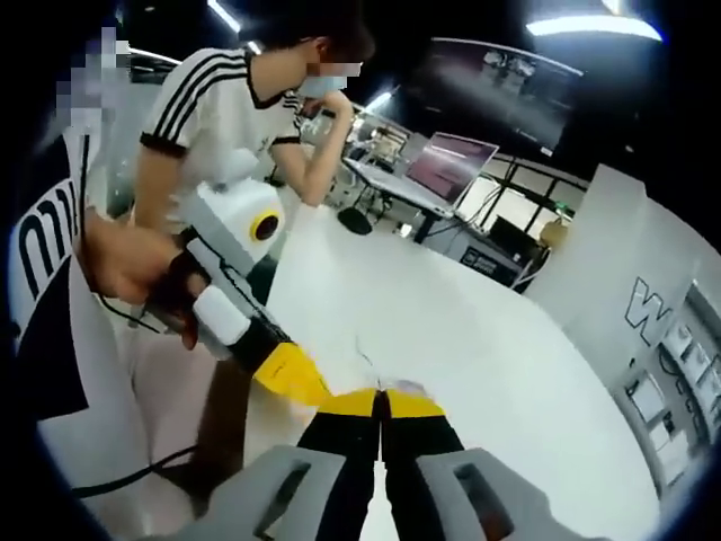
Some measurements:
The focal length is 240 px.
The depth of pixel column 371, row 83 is 384.8cm.
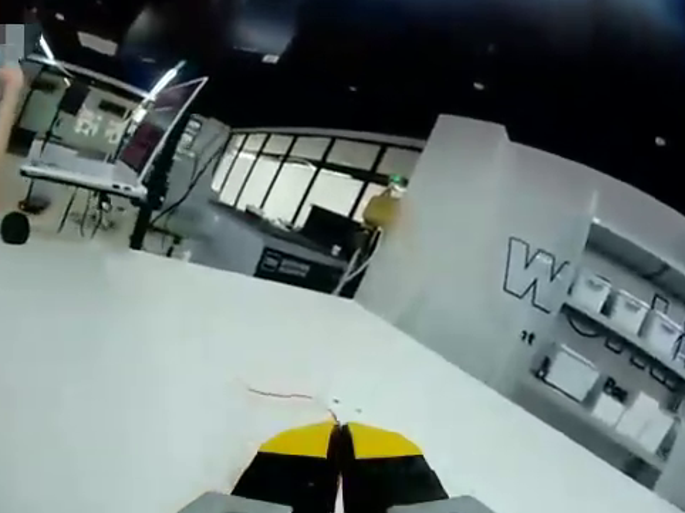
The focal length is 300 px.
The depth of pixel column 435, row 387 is 58.2cm.
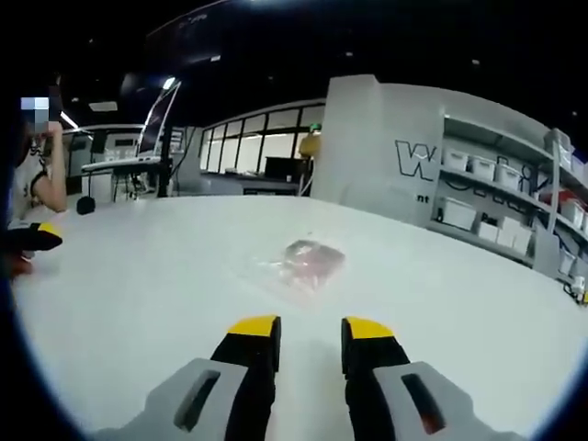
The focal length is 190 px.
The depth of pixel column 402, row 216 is 229.8cm.
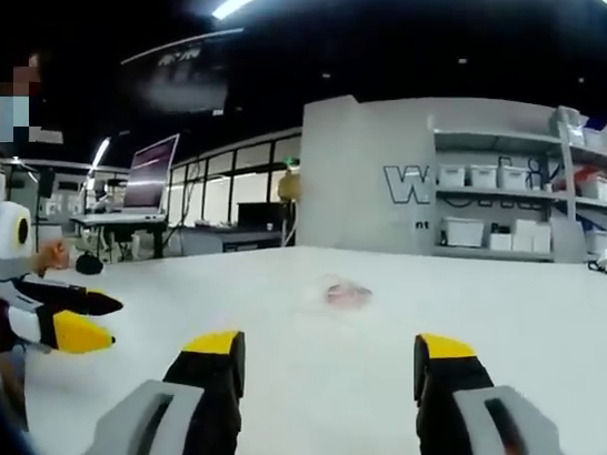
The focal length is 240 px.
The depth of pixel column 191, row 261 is 65.1cm.
